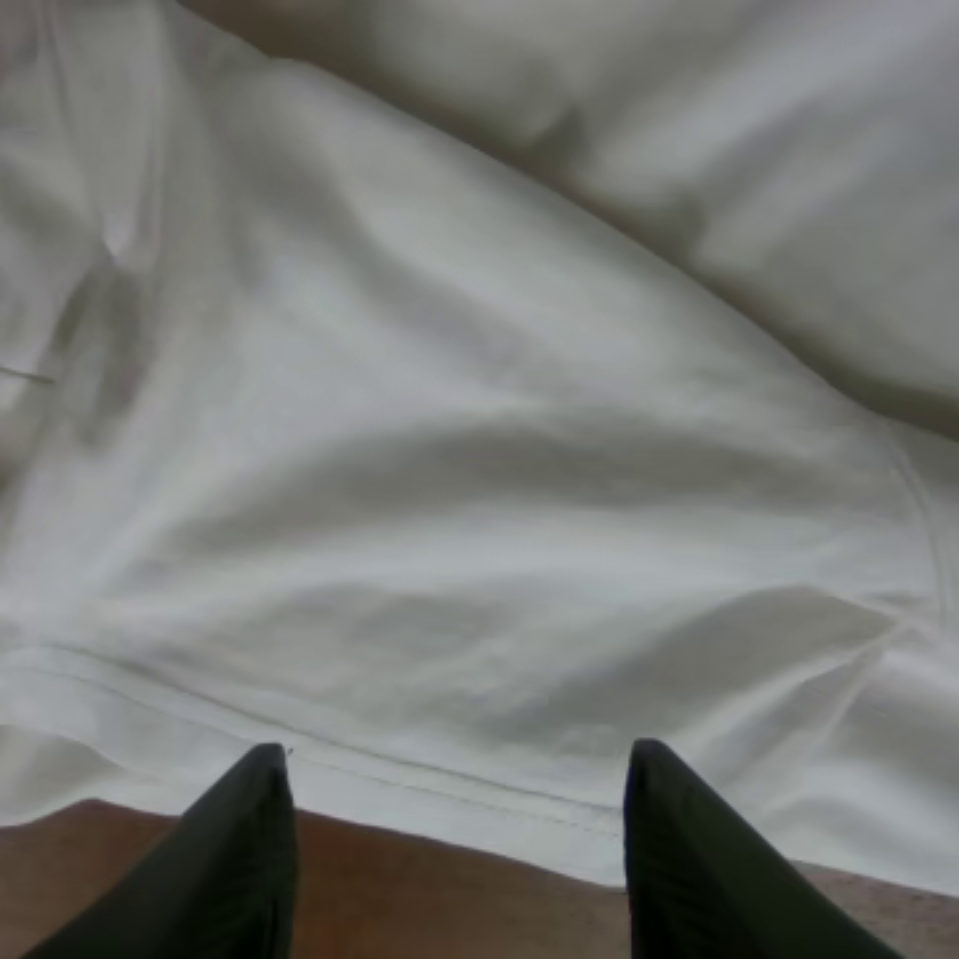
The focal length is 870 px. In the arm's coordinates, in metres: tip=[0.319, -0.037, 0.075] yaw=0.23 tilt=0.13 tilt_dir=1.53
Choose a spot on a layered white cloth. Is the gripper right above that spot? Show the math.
Layered white cloth: pixel (395, 494)
Where the gripper would land: (449, 510)
Offset right in the picture: about -0.011 m
Offset up in the picture: about 0.004 m
Picture right, in the arm's axes = (cos(yaw), sin(yaw)) = (cos(0.23), sin(0.23)) = (0.974, 0.228)
Picture up, in the arm's axes = (-sin(yaw), cos(yaw)) = (-0.228, 0.974)
Move = offset right * picture right + offset up * picture up = -0.011 * (0.974, 0.228) + 0.004 * (-0.228, 0.974) = (-0.012, 0.001) m
Goal = tip + move = (0.319, -0.037) + (-0.012, 0.001) = (0.307, -0.036) m
Length of the move = sqrt((-0.012)^2 + 0.001^2) = 0.012 m
Lined up (within 0.02 m)? 0.012 < 0.02, so yes
